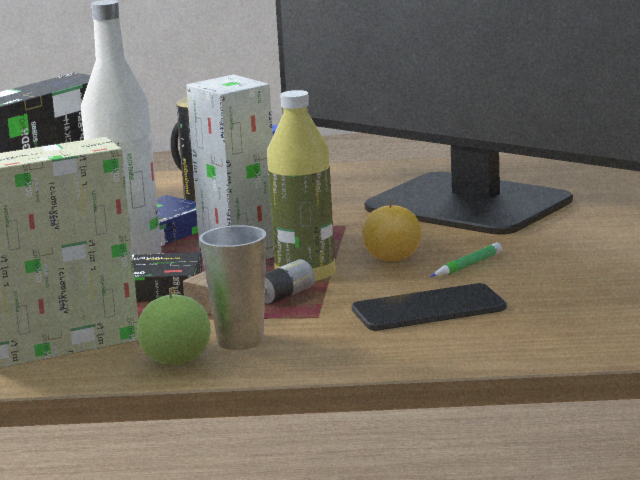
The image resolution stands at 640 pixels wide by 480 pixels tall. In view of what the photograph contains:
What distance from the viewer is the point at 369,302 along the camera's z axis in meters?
1.78

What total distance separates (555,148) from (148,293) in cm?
51.8

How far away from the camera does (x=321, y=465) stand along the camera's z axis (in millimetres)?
3033

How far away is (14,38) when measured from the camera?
4.97 metres

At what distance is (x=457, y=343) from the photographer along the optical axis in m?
1.68

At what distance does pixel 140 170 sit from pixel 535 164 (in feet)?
1.97

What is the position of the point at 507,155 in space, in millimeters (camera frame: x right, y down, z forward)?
(255, -115, 2319)

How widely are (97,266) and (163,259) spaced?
19.4 cm

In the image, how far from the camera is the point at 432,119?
82.87 inches

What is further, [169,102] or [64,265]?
[169,102]

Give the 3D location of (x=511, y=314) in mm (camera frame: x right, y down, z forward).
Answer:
(196, 76, 1750)

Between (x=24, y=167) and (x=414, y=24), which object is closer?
(x=24, y=167)

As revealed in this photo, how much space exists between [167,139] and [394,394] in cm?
359.7

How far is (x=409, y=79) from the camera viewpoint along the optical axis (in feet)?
6.92

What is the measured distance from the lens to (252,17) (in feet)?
16.61

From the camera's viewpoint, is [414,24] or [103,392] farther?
[414,24]

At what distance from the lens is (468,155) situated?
209.9 centimetres
